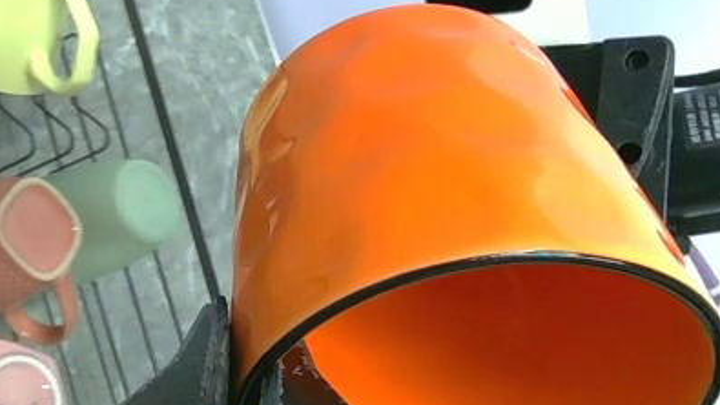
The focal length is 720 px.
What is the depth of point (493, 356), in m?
0.164
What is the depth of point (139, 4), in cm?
66.3
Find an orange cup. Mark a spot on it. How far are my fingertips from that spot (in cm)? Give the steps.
Where the fingertips would meet: pixel (258, 325), depth: about 14.9 cm
Orange cup: pixel (485, 363), depth: about 16.4 cm
Forward = object depth - fingertip depth = 16.4 - 14.9 = 1.5 cm
Right of the fingertips: about 5.2 cm
Down from the fingertips: about 1.1 cm
Total distance = sqrt(forward^2 + right^2 + down^2) = sqrt(1.5^2 + 5.2^2 + 1.1^2) = 5.5 cm
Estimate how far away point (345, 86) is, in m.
0.137
